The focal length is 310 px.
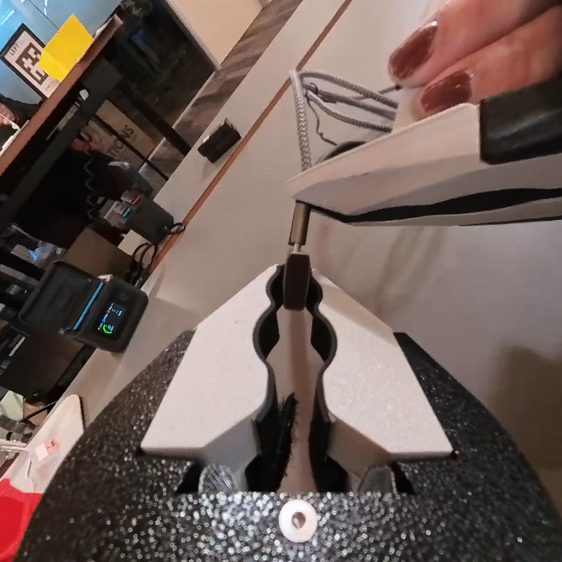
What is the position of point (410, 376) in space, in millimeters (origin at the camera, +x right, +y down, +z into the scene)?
(34, 25, 78)

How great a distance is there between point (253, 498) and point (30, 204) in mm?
1929

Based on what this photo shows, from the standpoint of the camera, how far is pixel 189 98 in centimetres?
371.9

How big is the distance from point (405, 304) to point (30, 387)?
21.08 inches

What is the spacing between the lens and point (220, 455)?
2.48 inches

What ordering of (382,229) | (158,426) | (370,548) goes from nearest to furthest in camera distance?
(370,548), (158,426), (382,229)

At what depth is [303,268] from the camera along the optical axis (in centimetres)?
11.8

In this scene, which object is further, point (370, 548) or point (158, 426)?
point (158, 426)

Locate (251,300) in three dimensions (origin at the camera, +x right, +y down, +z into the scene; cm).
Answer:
(-1.0, 0.7, 11.0)

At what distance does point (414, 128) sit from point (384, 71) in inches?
12.17

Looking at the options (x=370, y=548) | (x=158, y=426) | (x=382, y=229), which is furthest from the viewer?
(x=382, y=229)

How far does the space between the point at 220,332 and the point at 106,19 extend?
4131 mm

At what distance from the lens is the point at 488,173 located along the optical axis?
7.3 cm

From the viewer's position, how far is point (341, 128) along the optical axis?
0.32 metres

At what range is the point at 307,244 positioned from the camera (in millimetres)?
263

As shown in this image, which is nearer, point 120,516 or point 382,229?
point 120,516

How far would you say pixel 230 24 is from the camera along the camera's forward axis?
3.71 m

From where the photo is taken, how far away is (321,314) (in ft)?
0.33

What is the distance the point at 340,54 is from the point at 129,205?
33.0cm

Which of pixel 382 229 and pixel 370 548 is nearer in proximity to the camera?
pixel 370 548

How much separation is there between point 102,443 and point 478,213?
129mm

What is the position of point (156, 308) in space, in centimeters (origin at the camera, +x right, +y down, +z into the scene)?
(-13.8, 3.4, 35.9)

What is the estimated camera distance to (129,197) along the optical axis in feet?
1.48
